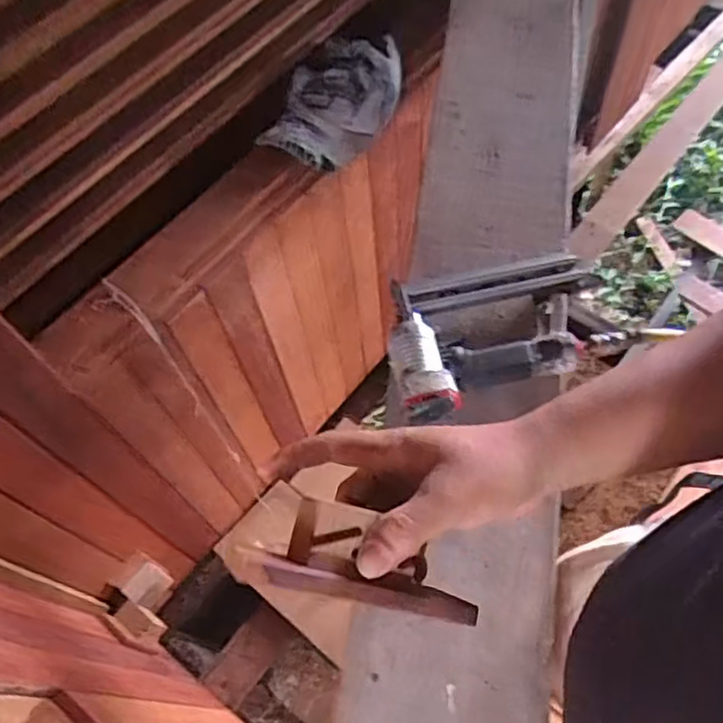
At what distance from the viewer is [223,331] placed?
94.1cm

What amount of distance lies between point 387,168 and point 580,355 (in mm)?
491

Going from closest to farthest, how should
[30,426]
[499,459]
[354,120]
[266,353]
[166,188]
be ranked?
[499,459] < [30,426] < [354,120] < [266,353] < [166,188]

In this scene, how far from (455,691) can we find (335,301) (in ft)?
2.333

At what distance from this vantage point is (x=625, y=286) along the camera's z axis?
2.534 meters

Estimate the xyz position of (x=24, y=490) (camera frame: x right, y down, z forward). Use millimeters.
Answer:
(-403, 155, 806)

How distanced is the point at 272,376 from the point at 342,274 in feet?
0.685

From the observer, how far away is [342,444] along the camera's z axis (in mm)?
381

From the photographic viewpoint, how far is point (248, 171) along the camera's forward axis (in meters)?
0.917

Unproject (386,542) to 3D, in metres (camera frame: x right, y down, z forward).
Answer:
(0.013, 0.091, 0.333)

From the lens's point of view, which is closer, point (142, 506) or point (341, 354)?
point (142, 506)

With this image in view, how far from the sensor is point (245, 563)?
12.68 inches

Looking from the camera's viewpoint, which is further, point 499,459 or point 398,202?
point 398,202

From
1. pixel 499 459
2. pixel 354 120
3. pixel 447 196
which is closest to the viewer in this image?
pixel 499 459

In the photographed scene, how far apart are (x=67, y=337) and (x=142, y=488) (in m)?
0.294

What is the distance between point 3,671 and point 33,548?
1.062 feet

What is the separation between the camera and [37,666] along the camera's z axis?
64.4cm

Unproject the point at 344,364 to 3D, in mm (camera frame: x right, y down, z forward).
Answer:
(-32, 6, 1300)

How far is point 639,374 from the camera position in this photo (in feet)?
1.212

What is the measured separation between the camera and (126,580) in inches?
42.15

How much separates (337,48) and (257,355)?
46.4 centimetres

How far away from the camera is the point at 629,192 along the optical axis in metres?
1.725
